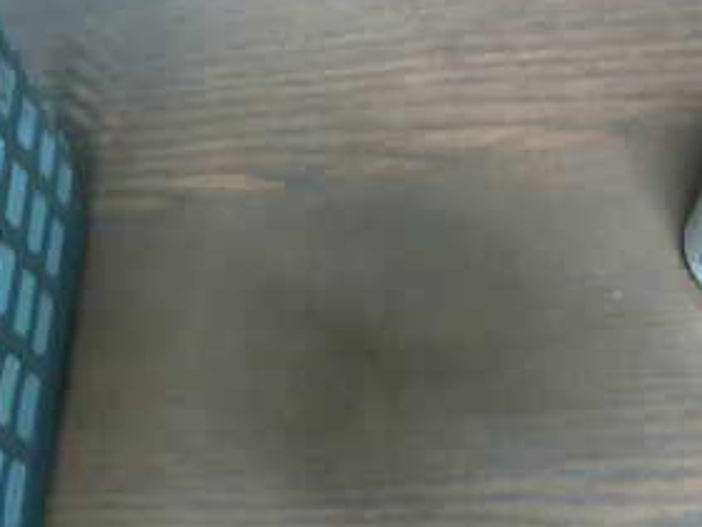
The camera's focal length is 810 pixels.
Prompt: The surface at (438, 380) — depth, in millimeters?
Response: 363 mm

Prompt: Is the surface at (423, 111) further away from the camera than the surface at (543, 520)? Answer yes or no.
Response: yes

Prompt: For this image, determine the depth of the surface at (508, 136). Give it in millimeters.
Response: 413 mm

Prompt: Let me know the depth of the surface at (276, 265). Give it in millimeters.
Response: 397 mm

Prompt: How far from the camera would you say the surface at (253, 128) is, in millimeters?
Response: 433 mm

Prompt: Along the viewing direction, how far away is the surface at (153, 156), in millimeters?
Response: 433 mm

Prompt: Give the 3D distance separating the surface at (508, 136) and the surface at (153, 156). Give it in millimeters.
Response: 186 mm

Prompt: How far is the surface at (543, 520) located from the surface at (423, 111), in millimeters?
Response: 211 mm

